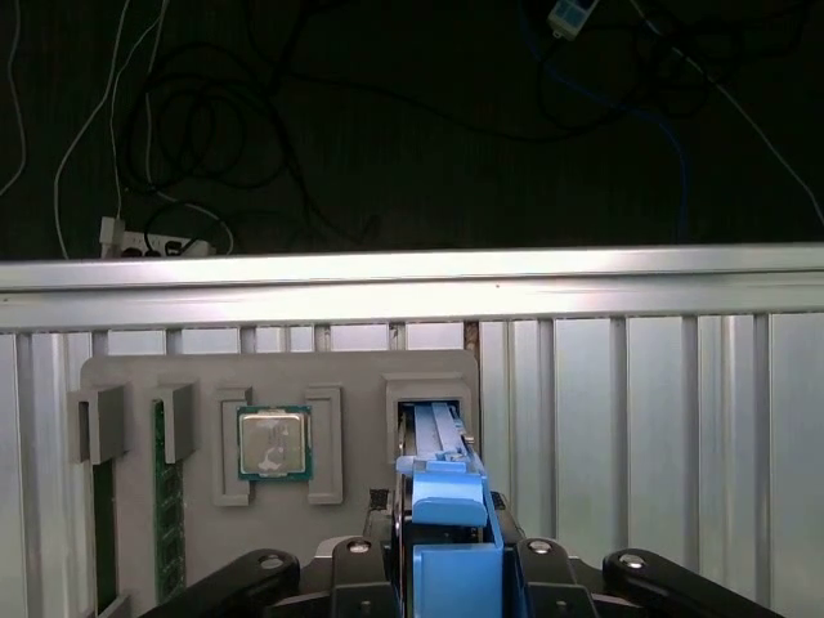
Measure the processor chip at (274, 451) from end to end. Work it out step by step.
Actual size ≈ 3.6 cm
Edges: (274, 408), (274, 479)
Size in pixels = 479 - 408 = 71 px
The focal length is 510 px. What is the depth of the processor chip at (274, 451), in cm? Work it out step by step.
Distance from the camera = focal length * actual size / size in pixels = 510 * 3.6 / 71 = 25.9 cm
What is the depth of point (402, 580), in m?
0.119
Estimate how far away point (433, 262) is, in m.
0.273
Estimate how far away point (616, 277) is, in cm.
27.6
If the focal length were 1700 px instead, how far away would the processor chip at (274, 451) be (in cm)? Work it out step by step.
Distance from the camera = focal length * actual size / size in pixels = 1700 * 3.6 / 71 = 86.2 cm
